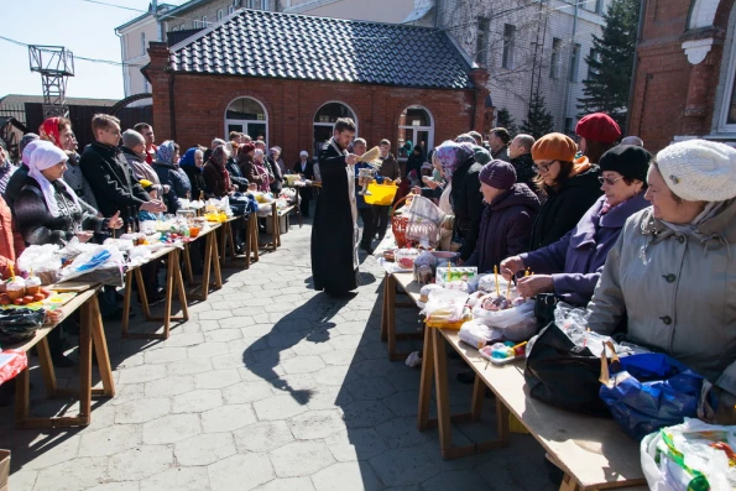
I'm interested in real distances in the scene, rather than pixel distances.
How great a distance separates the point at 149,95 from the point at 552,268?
14.9m

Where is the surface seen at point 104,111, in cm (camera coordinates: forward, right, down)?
(1519, -843, -427)

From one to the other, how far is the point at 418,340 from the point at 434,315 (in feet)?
6.84

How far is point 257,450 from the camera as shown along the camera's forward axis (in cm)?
279

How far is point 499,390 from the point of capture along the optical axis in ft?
6.13

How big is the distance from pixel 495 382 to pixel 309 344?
2.61 meters

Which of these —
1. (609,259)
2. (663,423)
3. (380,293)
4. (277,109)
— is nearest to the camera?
(663,423)

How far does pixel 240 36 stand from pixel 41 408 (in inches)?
483

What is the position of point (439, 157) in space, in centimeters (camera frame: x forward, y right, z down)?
(443, 66, -81)

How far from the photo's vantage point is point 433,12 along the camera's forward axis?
1955 cm

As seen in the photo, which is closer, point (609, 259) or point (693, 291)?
point (693, 291)

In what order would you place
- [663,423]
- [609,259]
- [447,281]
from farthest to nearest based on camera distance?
[447,281], [609,259], [663,423]

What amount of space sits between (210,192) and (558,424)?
6.10 meters

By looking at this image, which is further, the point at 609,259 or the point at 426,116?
the point at 426,116

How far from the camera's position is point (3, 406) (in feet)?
10.5

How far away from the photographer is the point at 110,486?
2.48 meters

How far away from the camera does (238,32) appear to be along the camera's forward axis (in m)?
13.3

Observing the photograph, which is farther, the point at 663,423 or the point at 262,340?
the point at 262,340

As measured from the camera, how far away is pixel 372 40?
1470 centimetres

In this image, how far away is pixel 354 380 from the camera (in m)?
3.69

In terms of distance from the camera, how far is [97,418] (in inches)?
122

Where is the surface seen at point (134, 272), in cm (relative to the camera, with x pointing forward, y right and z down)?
(473, -232, 27)

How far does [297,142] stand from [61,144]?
9.13 metres
